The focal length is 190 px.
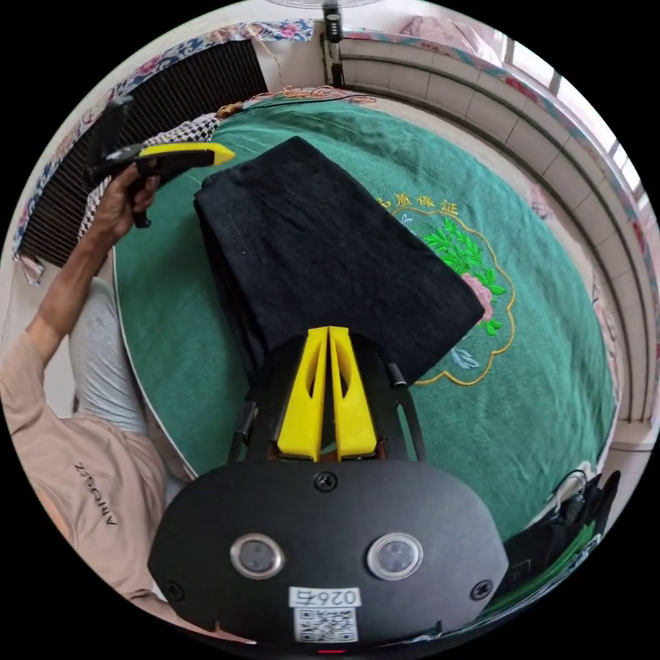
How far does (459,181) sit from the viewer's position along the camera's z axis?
21.5cm

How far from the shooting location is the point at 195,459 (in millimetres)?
175

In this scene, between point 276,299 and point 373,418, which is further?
point 276,299

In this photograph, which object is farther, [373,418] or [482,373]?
[482,373]

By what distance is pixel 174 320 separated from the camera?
0.21 meters

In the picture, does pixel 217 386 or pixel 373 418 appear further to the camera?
pixel 217 386

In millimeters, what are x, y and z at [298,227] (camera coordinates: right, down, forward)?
(-38, -119, 190)

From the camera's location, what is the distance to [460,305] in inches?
6.82

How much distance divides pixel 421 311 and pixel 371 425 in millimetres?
145

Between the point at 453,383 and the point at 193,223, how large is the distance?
43.3 cm

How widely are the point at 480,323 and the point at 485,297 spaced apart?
3.6 centimetres

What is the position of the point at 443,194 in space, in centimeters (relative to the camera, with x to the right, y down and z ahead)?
(16.9, -21.7, 22.1)

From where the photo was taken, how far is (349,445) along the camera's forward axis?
0.06m

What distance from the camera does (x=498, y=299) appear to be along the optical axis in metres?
0.19

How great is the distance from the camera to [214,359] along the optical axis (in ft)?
0.65

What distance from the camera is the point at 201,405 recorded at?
189 millimetres

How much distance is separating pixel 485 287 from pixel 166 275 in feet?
1.47

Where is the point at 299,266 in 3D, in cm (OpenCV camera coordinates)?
(-3.4, -7.1, 18.8)

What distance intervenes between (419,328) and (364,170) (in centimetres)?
26.6

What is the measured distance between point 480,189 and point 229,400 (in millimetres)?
478

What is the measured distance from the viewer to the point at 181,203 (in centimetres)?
25.6
